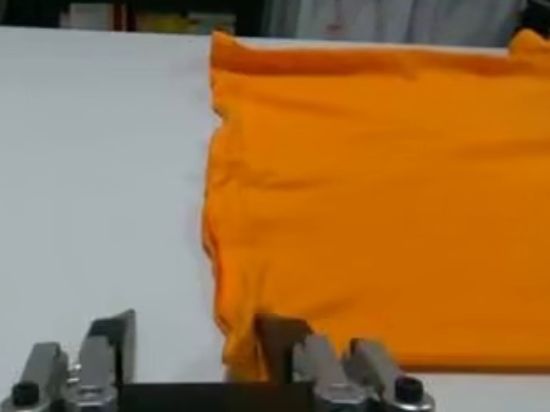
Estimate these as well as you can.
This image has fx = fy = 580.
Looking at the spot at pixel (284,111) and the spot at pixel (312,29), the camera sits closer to the spot at pixel (284,111).
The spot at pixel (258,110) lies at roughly 0.437 m from the camera.
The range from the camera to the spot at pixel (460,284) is 0.279 m.
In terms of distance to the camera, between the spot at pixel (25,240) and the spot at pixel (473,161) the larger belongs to the spot at pixel (473,161).
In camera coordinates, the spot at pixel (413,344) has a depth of 0.239 m.
